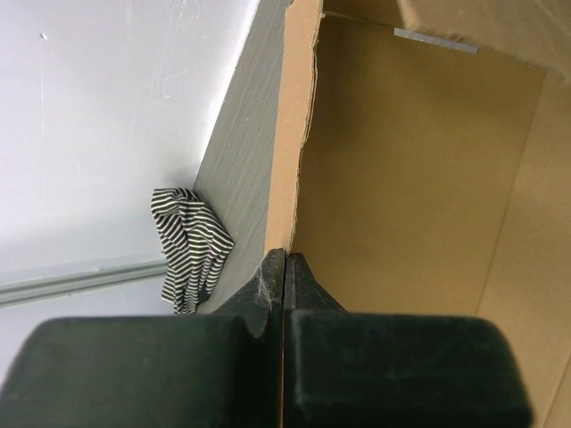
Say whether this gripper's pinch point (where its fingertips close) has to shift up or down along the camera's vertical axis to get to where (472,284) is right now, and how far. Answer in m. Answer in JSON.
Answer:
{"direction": "down", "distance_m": 0.035}

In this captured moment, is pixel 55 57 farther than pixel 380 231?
Yes

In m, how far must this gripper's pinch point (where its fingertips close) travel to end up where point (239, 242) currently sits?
0.400

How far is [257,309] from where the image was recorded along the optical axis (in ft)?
0.275

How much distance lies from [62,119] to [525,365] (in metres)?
0.579

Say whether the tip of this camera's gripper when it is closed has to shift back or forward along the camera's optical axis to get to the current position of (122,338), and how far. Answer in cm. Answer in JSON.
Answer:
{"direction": "back", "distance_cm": 11.6}

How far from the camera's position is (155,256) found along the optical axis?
794 millimetres

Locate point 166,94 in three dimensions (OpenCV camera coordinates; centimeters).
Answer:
(-17.7, -18.0, 51.5)

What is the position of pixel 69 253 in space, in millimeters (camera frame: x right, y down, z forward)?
(-412, 72, 657)

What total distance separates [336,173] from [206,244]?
0.414m

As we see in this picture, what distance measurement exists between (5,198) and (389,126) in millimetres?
567

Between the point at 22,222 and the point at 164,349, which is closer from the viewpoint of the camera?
the point at 164,349

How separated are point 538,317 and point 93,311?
74.5 centimetres

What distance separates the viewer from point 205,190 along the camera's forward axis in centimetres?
61.6

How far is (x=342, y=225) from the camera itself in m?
0.211

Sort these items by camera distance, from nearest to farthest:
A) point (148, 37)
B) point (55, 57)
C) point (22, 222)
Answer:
point (55, 57), point (148, 37), point (22, 222)

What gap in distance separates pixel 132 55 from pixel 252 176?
0.221m

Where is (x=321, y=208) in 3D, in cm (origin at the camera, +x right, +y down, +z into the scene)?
(2.1, -0.4, 20.5)

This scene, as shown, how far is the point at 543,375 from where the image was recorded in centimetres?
24.5

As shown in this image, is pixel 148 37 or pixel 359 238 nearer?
pixel 359 238

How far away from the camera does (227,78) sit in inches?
20.78

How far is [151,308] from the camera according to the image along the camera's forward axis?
0.763 meters

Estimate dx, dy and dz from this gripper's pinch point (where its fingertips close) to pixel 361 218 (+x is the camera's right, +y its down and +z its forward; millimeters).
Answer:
(49, -15, 66)

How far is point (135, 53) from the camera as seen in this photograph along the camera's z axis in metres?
0.451

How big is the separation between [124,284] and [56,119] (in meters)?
0.412

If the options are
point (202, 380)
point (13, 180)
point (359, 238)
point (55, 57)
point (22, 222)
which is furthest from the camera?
point (22, 222)

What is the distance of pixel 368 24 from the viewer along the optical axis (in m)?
0.192
